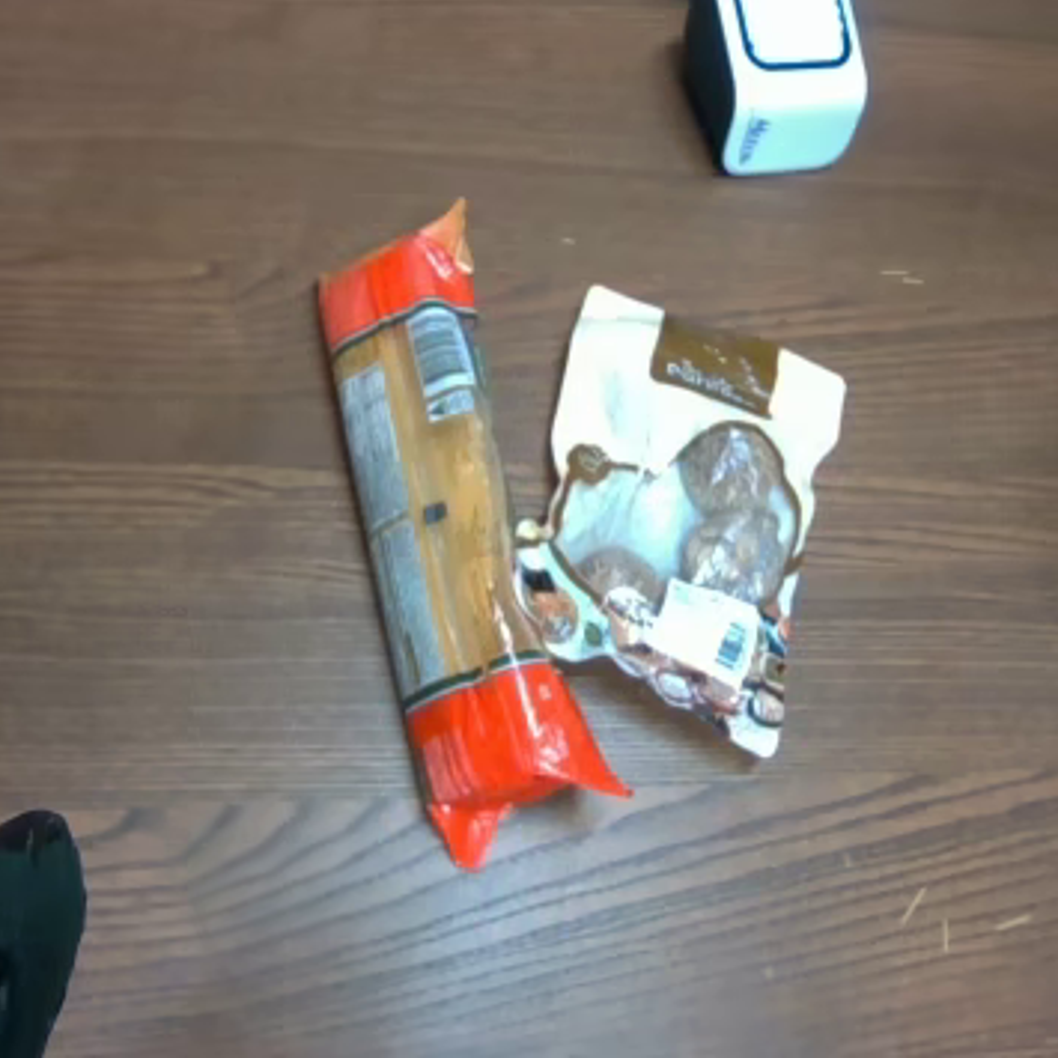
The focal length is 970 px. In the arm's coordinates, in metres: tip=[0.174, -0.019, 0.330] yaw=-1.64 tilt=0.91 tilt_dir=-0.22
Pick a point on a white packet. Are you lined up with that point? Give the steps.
White packet: at (698, 412)
Where the gripper would land if lowered straight down: (405, 946)
Error right in the picture ≈ 0.128 m
Error up in the picture ≈ 0.256 m
Picture right, in the arm's axes = (cos(yaw), sin(yaw)) = (cos(-1.64), sin(-1.64)) = (-0.069, -0.998)
Picture up, in the arm's axes = (-sin(yaw), cos(yaw)) = (0.998, -0.069)
Move = error right × picture right + error up × picture up = 0.128 × (-0.069, -0.998) + 0.256 × (0.998, -0.069) = (0.247, -0.145) m
Goal = tip + move = (0.174, -0.019) + (0.247, -0.145) = (0.421, -0.164) m
Length of the move = √(0.247² + (-0.145)²) = 0.286 m
Lined up (within 0.02 m)? 0.286 ≥ 0.02, so no
